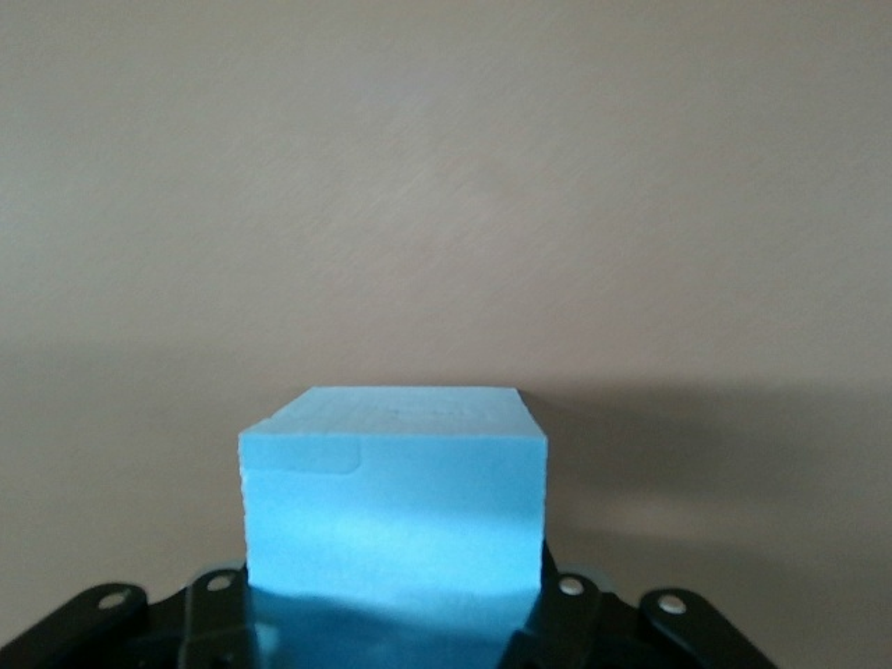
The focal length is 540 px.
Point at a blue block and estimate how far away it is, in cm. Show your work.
Location: (395, 501)
Endpoints: (245, 527), (542, 527)
Apparent size = 542 - 245 = 297 px
True size: about 6.0 cm
Depth = focal length * true size / apparent size = 540 * 6.0 / 297 = 10.9 cm
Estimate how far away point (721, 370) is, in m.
0.156
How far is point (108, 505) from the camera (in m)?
0.186
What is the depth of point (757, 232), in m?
0.153
